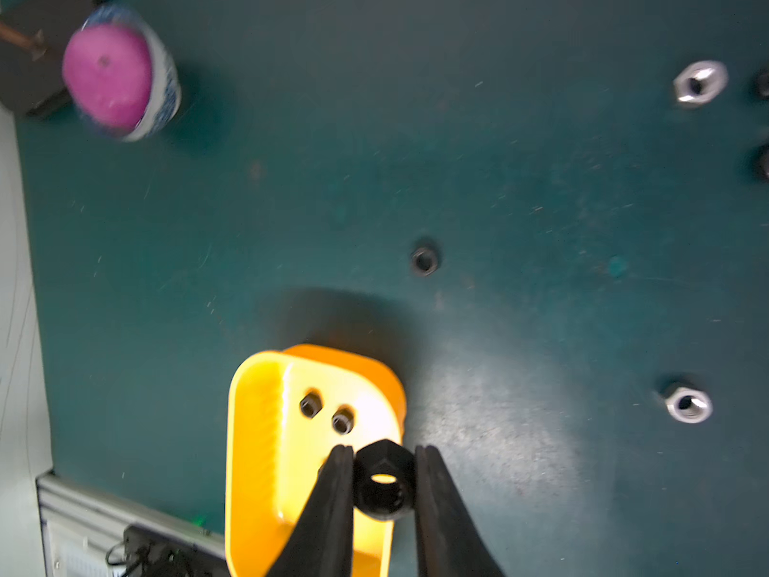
> Exceeds 40 millimetres in width: the black nut near x=384, y=494?
no
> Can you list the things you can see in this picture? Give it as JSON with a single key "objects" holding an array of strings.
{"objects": ["dark gripper fingers", "dark nut held in the gripper", "yellow-orange bin", "small nuts in the bin", "silver flanged nuts", "small dark nut on the table", "pink round object with a blue and white patterned side", "dark green tabletop"]}
> How far does the camera sit from the black nut near x=384, y=494 (millimeters)? Reply in plain English.
The depth is 81 millimetres.
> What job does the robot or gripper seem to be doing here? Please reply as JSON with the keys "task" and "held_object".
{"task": "sorting or collecting nuts using a bin", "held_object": "dark nut"}
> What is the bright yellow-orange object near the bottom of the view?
It is a plastic bin holding a few small metal nuts.
